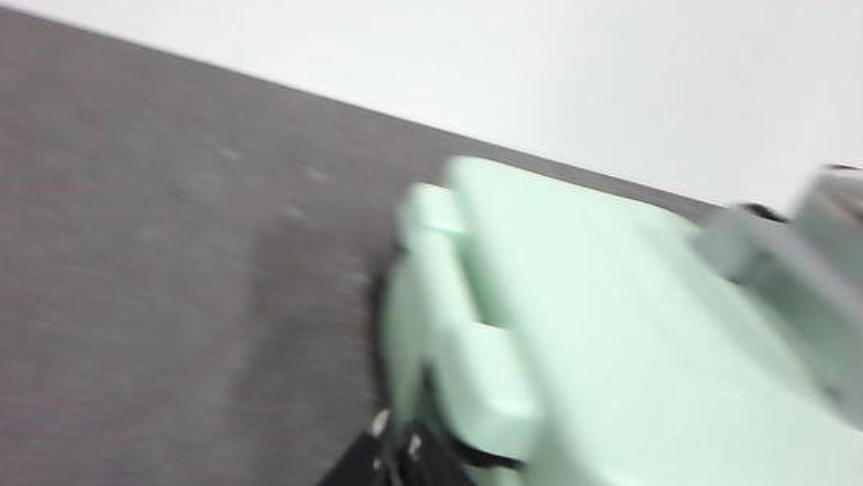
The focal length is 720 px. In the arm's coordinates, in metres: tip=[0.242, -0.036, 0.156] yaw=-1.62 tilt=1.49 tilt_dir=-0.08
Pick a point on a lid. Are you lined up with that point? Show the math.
Lid: at (692, 458)
Going straight down, the gripper lands: below the image
Error right in the image ~ 0.112 m
Error up in the image ~ 0.085 m
Image right, in the arm's axes = (cos(yaw), sin(yaw)) = (cos(-1.62), sin(-1.62)) = (-0.049, -0.999)
Image up, in the arm's axes = (-sin(yaw), cos(yaw)) = (0.999, -0.049)
Move = error right * image right + error up * image up = 0.112 * (-0.049, -0.999) + 0.085 * (0.999, -0.049) = (0.079, -0.116) m
Goal = tip + move = (0.242, -0.036) + (0.079, -0.116) = (0.321, -0.152) m
Distance to move = sqrt(0.079**2 + (-0.116)**2) = 0.140 m
Lined up (within 0.02 m)? 0.140 >= 0.02, so no
